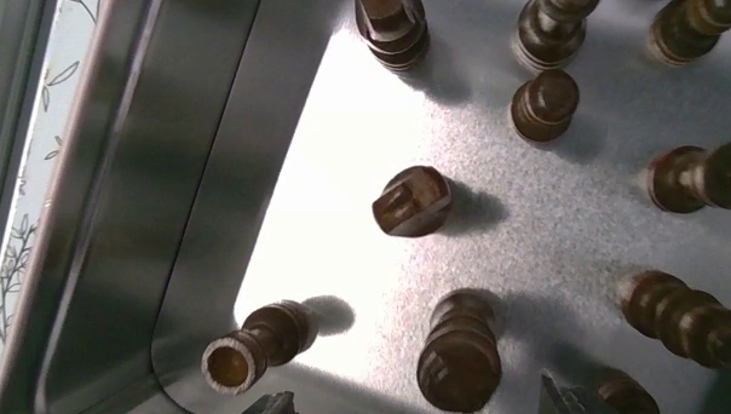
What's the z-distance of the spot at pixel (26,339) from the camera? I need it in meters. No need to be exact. About 0.11 meters
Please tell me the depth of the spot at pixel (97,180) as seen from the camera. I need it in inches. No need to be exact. About 4 inches
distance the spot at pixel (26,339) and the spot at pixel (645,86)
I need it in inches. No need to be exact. About 6 inches
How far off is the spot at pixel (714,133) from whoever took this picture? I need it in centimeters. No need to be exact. About 13 centimeters
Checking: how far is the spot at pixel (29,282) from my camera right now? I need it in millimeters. About 103 millimeters
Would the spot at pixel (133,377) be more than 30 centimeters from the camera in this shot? Nope
